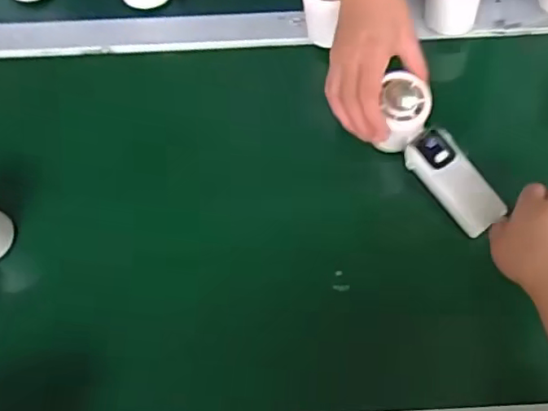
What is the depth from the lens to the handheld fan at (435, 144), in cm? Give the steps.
Edge pixels: (383, 77), (484, 232)
Actual size across the view: about 17.3 cm
Size in pixels = sqrt((484 - 383)^2 + (232 - 77)^2) = 185 px
Focal length: about 580 px
Distance from the camera = focal length * actual size / size in pixels = 580 * 17.3 / 185 = 54.2 cm
